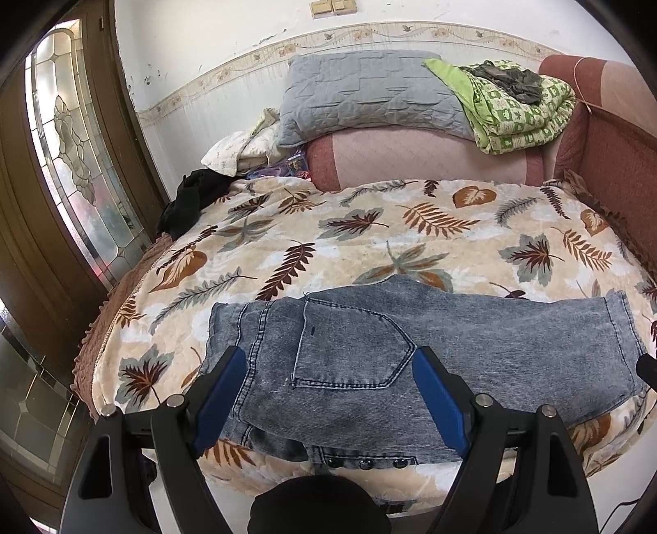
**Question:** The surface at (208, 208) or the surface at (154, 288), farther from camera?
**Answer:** the surface at (208, 208)

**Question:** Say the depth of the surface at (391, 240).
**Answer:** 18.1 inches

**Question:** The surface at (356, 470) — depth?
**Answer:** 7.8 inches

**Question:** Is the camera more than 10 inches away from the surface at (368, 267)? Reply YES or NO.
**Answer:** YES

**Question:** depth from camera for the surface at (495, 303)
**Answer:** 11.2 inches

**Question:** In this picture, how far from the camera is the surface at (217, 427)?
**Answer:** 3.0 inches

